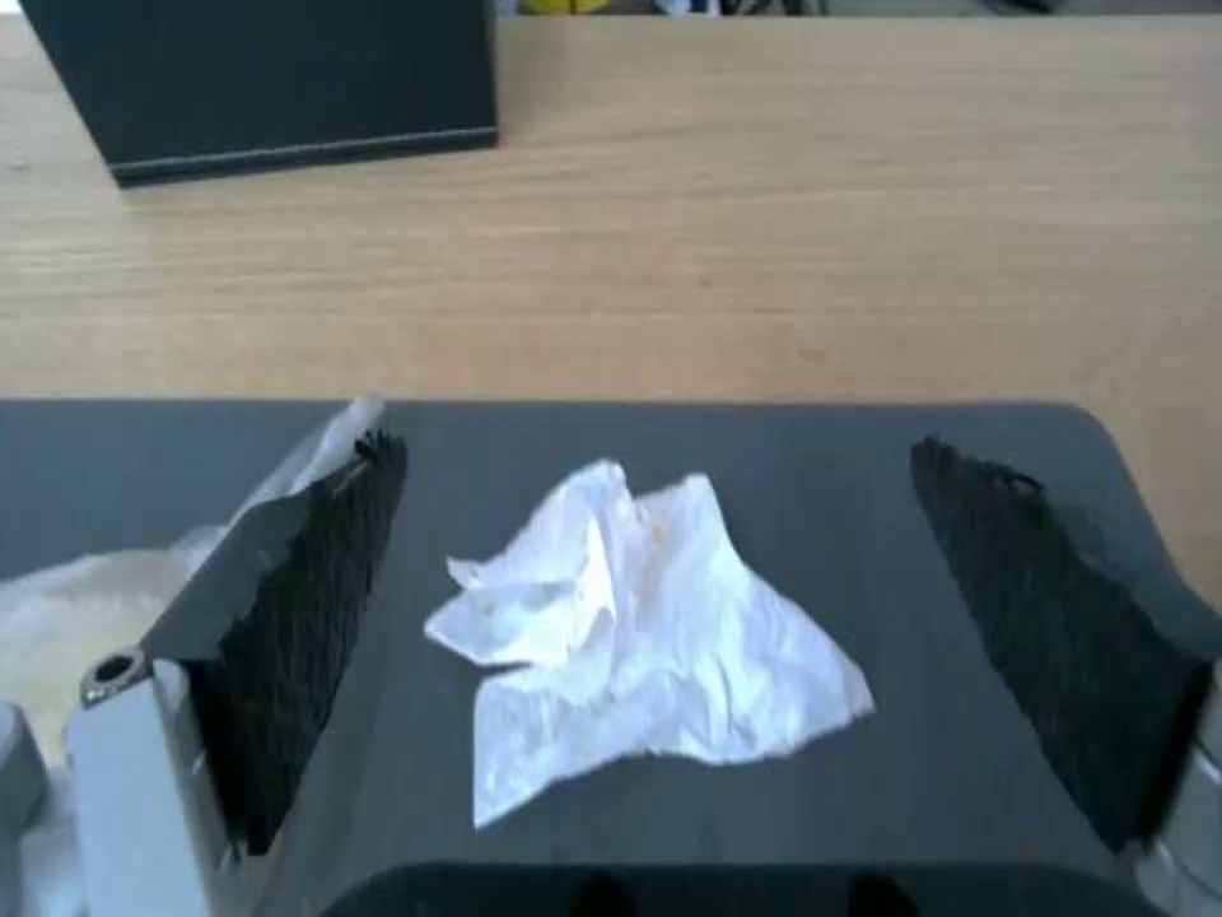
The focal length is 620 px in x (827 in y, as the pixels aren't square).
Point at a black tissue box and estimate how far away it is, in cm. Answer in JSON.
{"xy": [267, 77], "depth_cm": 29.9}
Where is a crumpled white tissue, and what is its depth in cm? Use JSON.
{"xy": [635, 624], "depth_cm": 17.0}
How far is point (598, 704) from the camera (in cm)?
16.8
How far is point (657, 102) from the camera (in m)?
0.369
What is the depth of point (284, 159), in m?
0.324
